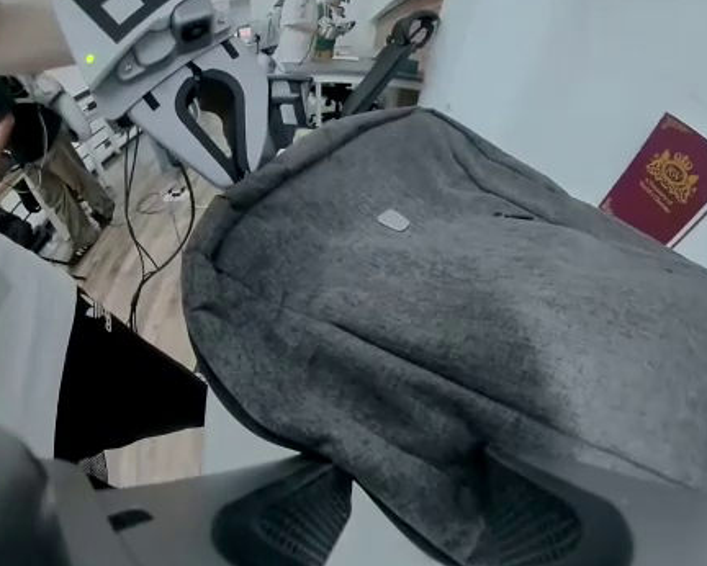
[request] what's the real distance the spot at (x=388, y=344) to the spot at (x=598, y=154)
[reply] 0.628 meters.
[request] I want to know how far the spot at (x=375, y=94) is from the camera.
[reply] 0.930 meters.
[request] In this picture, how far from the camera is the spot at (x=403, y=503)?
[reply] 0.071 meters.
[request] does the spot at (x=424, y=359) sit further than 0.2 meters away from the lens
Answer yes or no.
[reply] No.
[request] Figure out whether the spot at (x=388, y=344) or the spot at (x=367, y=174) is nearer the camera.
[reply] The spot at (x=388, y=344).
[request] How far is the spot at (x=598, y=154) from me, looking through this camera?
[reply] 0.349 meters.
